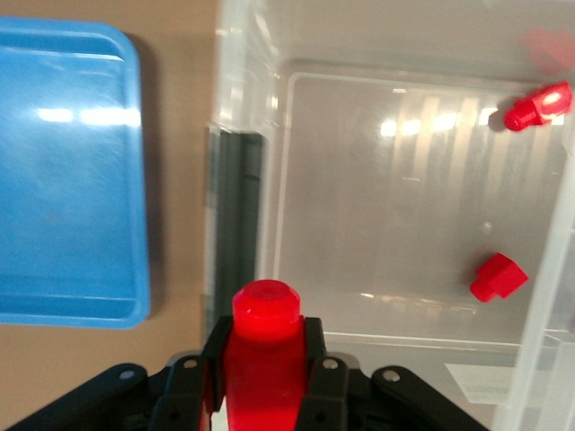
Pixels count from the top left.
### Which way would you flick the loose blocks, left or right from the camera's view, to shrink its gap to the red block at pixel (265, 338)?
left

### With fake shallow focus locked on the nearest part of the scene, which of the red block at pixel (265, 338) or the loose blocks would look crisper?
the red block

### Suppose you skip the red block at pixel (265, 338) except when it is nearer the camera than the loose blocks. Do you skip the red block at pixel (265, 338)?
no

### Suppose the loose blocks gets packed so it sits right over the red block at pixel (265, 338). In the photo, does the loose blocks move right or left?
left

